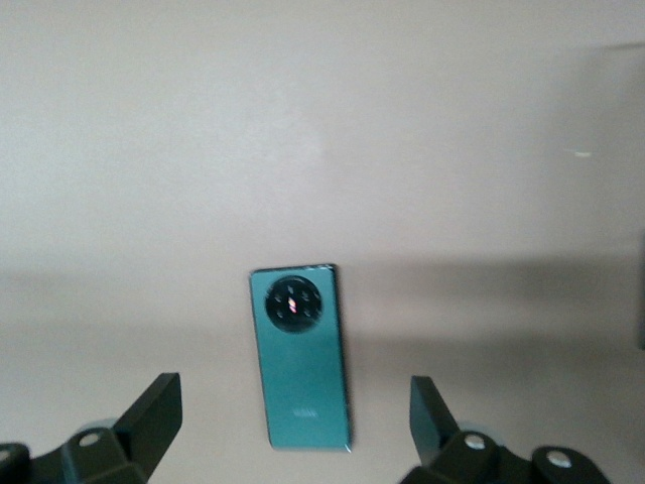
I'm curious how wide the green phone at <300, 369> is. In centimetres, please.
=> Maybe 7.1 cm.
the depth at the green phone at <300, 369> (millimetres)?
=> The green phone at <300, 369> sits about 320 mm away.
